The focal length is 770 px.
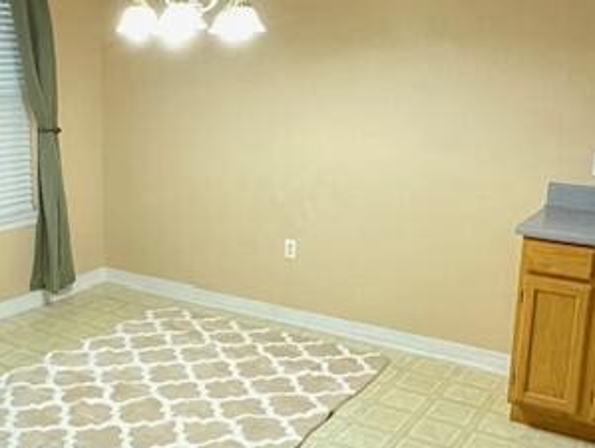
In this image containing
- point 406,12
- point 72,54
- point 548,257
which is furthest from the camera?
point 72,54

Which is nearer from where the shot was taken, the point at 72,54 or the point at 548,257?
the point at 548,257

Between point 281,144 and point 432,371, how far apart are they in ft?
5.08

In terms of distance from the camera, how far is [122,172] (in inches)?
205

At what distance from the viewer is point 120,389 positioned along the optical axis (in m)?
3.73

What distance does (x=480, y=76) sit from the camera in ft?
13.0

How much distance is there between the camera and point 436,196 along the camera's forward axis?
418 cm

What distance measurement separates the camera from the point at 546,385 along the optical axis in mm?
3485

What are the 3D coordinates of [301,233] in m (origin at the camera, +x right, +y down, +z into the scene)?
(0.01, 0.06, 4.64)

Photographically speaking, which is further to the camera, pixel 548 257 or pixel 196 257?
pixel 196 257

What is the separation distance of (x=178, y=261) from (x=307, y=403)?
1.77 metres

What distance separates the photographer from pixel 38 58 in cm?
450

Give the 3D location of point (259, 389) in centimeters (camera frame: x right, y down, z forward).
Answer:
(-19, 81, 381)

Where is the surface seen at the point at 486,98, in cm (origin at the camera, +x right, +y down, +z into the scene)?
(94, -63, 396)

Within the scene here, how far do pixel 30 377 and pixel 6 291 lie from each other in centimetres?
102

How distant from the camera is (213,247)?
16.3 feet

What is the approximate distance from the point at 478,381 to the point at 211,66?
240cm

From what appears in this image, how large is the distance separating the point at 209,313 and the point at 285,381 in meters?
1.11

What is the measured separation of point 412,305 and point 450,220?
0.55 meters

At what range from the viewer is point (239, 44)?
4.61m

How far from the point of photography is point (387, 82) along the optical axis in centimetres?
420

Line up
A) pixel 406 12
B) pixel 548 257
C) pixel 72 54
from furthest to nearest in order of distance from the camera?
1. pixel 72 54
2. pixel 406 12
3. pixel 548 257
